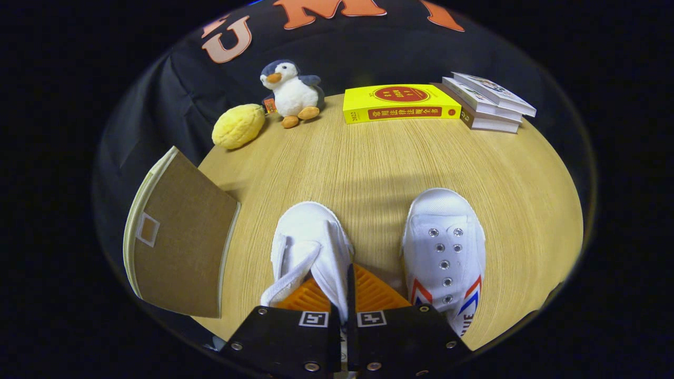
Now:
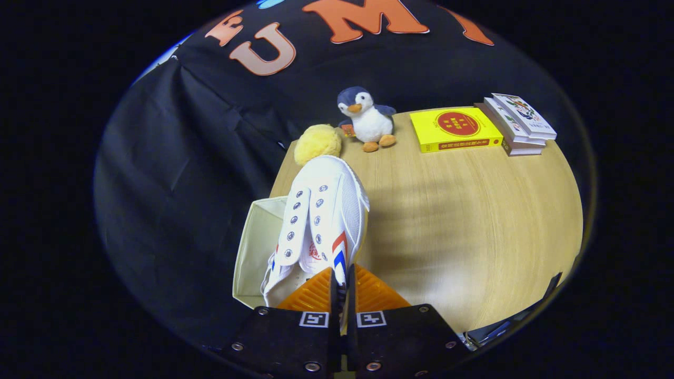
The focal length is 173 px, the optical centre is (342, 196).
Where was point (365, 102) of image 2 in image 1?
[286, 72]
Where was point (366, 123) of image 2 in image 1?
[285, 94]
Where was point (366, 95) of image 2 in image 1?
[290, 65]
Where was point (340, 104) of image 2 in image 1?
[261, 76]
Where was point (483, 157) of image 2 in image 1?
[434, 130]
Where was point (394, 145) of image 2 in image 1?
[317, 118]
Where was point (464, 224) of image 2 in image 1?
[394, 210]
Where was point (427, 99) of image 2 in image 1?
[375, 81]
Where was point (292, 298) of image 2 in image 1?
on the gripper
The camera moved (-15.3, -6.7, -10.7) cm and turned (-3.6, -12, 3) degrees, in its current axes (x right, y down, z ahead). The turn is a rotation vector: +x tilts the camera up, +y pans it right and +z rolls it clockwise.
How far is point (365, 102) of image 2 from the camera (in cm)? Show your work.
In image 1: (286, 72)
Lens distortion: too large to triangulate
Depth ≈ 40.2 cm
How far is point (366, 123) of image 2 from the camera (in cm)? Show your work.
In image 1: (285, 94)
Lens distortion: too large to triangulate
Depth ≈ 45.3 cm
